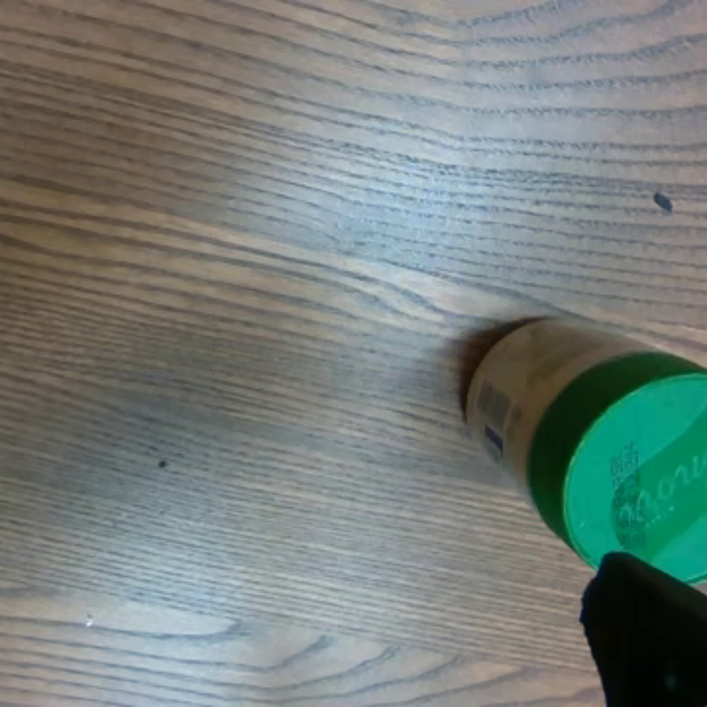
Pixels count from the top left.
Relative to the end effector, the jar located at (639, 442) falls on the right.
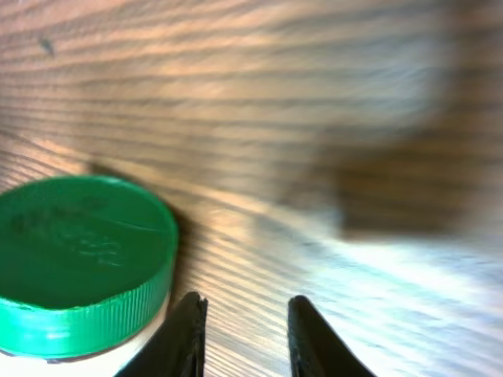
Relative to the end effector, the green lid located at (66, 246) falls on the left.
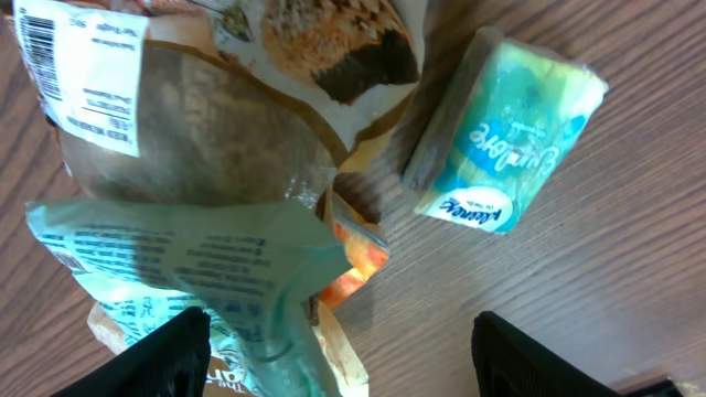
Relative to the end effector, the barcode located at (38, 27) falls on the left.
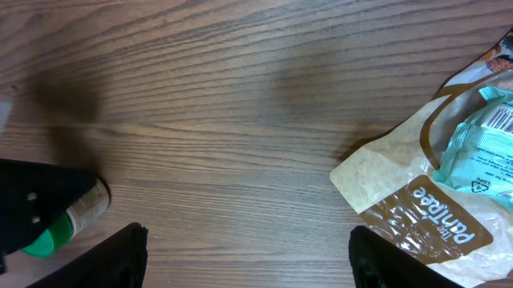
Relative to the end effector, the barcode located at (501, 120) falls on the right.
